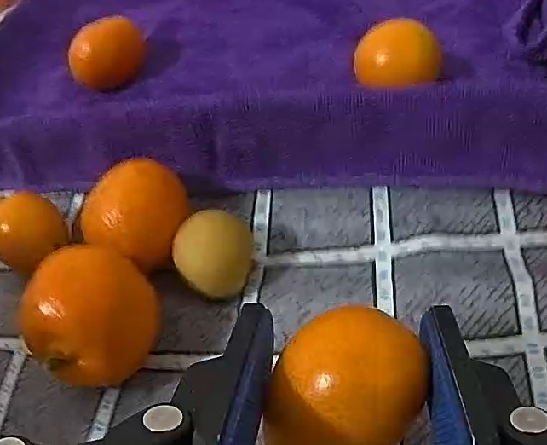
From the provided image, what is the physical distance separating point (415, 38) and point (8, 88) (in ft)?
0.787

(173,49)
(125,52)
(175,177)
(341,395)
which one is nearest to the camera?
(341,395)

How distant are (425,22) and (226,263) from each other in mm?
160

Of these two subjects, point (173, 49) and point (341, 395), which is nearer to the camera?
point (341, 395)

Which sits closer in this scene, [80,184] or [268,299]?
[268,299]

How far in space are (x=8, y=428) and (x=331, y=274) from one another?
0.121 m

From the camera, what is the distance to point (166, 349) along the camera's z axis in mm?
160

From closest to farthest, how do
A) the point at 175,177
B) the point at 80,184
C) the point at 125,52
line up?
the point at 175,177
the point at 80,184
the point at 125,52

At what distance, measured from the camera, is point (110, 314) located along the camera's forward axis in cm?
13.8

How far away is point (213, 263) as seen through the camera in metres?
0.157

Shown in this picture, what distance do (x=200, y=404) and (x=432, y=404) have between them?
46mm

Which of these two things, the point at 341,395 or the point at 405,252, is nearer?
the point at 341,395

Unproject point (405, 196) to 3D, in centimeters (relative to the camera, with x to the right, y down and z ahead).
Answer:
(4.5, -0.9, 17.5)

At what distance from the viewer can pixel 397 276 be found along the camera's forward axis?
157mm

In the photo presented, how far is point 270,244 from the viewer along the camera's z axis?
0.589 feet

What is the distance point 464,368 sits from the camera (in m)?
0.090

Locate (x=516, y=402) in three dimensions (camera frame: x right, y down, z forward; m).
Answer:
(0.041, 0.032, 0.081)

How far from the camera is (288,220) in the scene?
7.21 inches

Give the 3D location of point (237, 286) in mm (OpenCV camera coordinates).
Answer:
(-11, 20, 161)

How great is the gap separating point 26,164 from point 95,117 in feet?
0.163

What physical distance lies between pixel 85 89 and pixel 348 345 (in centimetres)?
22.5

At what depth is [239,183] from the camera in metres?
0.190

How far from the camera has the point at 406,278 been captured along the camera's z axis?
0.155m
